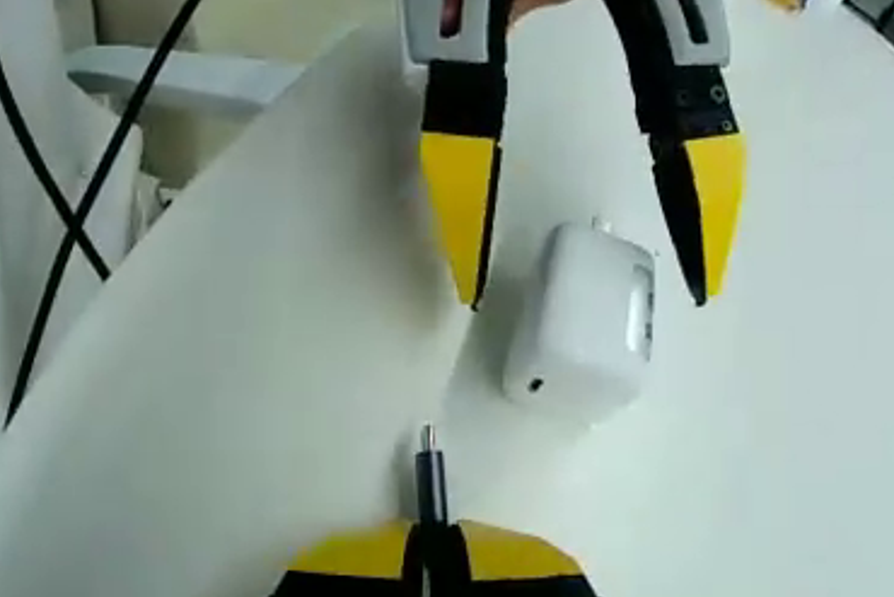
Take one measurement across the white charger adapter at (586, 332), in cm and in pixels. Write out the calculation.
Actual span ≈ 5.6 cm
Opposite edges: (563, 413), (615, 235)
Apparent span = sqrt((615 - 563)^2 + (413 - 235)^2) = 185 px
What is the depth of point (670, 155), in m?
0.14
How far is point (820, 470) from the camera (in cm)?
15.9
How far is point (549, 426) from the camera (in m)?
0.15
